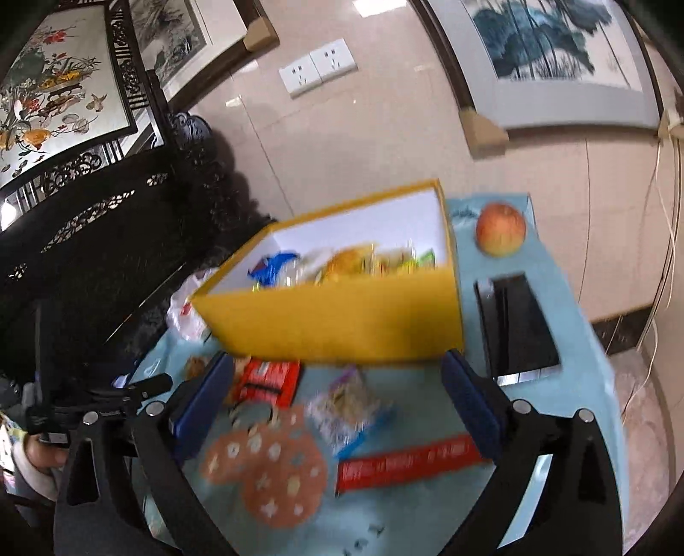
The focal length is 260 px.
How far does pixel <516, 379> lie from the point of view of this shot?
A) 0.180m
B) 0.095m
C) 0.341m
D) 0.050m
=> A
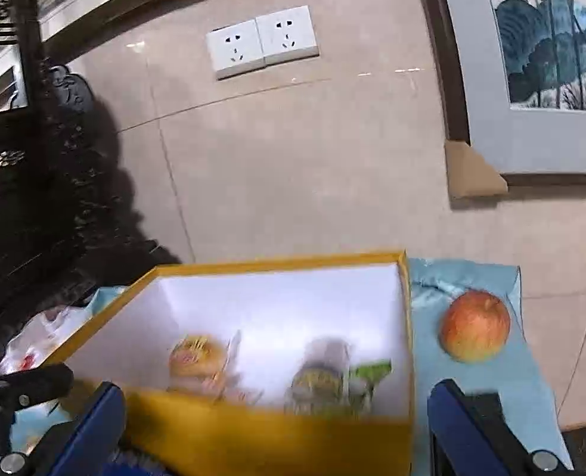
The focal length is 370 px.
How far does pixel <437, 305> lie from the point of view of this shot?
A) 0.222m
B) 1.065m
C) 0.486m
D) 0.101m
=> C
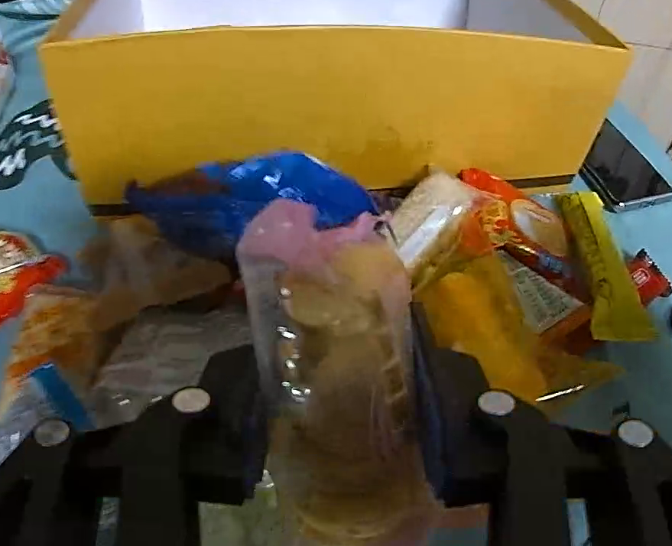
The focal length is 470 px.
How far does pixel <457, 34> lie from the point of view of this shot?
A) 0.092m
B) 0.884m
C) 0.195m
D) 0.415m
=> C
